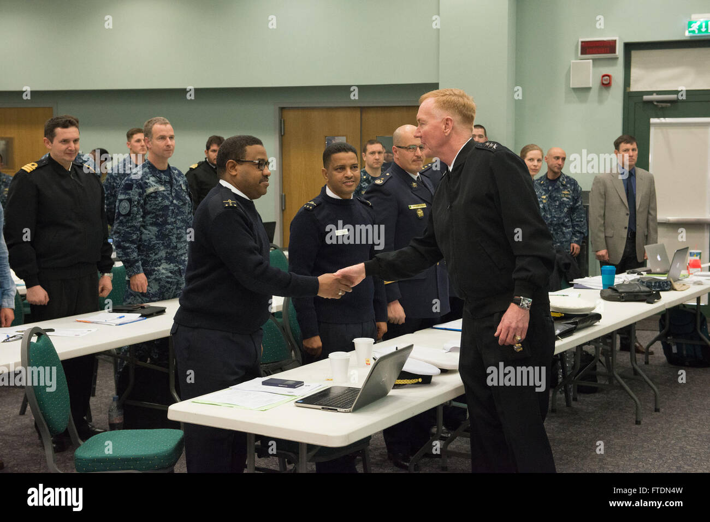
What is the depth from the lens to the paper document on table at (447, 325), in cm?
344.1
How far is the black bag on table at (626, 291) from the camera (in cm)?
422.9
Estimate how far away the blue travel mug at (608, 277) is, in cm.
457.0
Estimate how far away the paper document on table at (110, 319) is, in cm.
362.3
